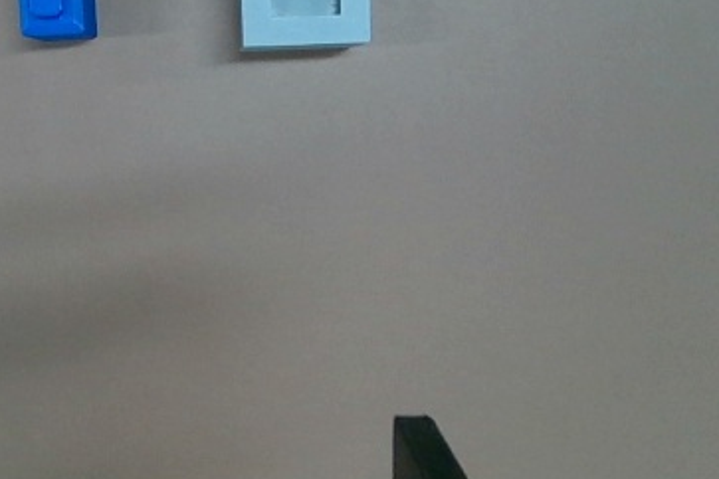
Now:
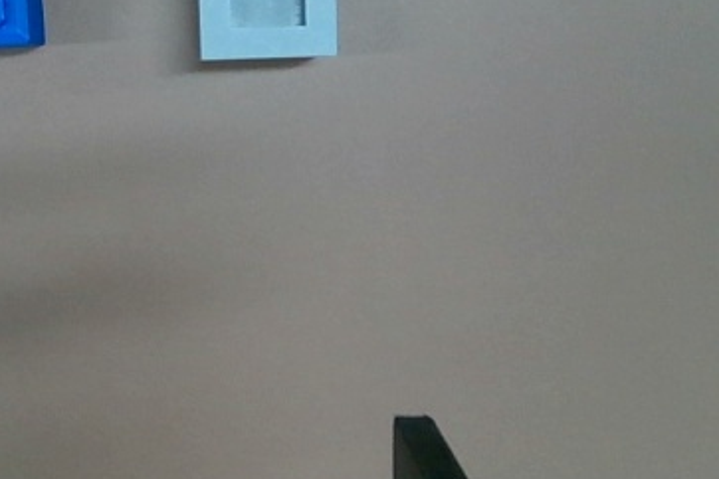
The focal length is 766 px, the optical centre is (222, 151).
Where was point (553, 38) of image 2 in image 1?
[580, 27]
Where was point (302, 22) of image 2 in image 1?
[337, 11]
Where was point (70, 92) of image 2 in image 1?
[120, 80]
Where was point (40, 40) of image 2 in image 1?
[93, 32]
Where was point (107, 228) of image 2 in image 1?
[155, 208]
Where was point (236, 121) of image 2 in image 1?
[276, 107]
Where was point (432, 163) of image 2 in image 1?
[463, 147]
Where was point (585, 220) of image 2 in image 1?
[613, 203]
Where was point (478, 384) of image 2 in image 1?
[509, 362]
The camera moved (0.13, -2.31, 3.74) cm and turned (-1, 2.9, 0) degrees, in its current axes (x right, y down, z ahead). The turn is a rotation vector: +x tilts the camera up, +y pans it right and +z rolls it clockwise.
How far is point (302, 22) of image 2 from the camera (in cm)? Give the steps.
In image 1: (337, 11)
Lens distortion: small
With the camera's turn undone = (337, 11) rotated by (1, -2.9, 0) degrees = (298, -2)
Parallax in y = -2 − 22 = -24 px
Pixels from centre = -2 − 151 = -153 px
Depth = (focal length × move down − pixels from centre × move ahead) ÷ parallax = (766 × (-2.31) − (-153) × 3.74) ÷ (-24) = (-1769.46 − (-572.22)) ÷ (-24) = -1197.24 ÷ (-24) = 49.9 cm
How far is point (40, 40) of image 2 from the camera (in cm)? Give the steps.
In image 1: (93, 32)
Lens distortion: small
With the camera's turn undone = (93, 32) rotated by (1, -2.9, 0) degrees = (52, 17)
Parallax in y = 17 − 40 = -23 px
Pixels from centre = 17 − 151 = -134 px
Depth = (focal length × move down − pixels from centre × move ahead) ÷ parallax = (766 × (-2.31) − (-134) × 3.74) ÷ (-23) = (-1769.46 − (-501.16)) ÷ (-23) = -1268.3 ÷ (-23) = 55.1 cm
